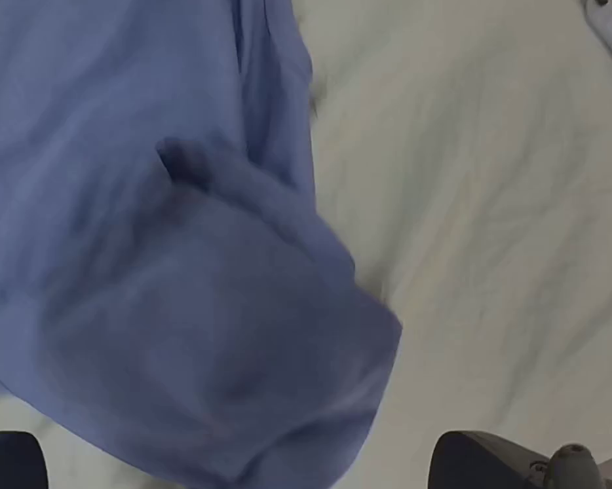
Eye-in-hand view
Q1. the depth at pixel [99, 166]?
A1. 0.184 m, roughly.

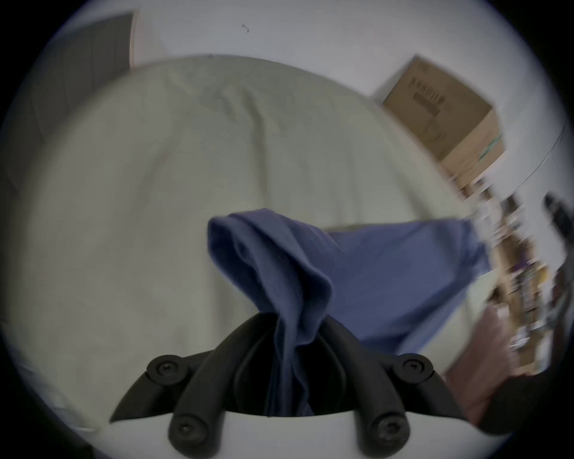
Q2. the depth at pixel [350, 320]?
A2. 0.138 m, roughly.

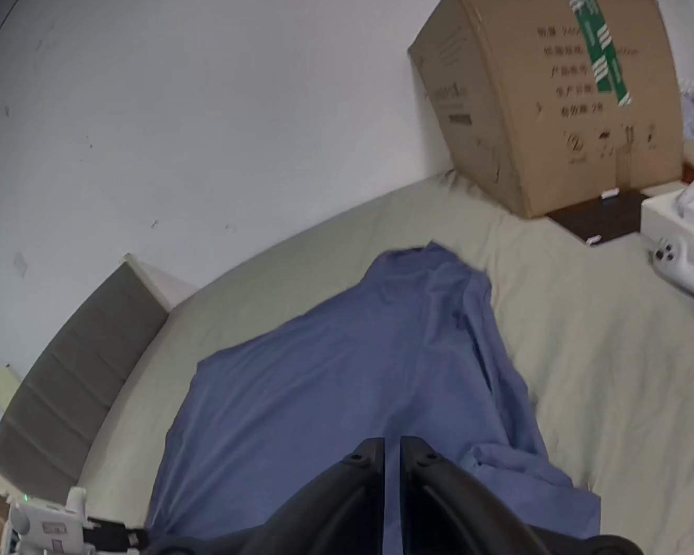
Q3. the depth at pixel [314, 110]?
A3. 0.993 m, roughly.

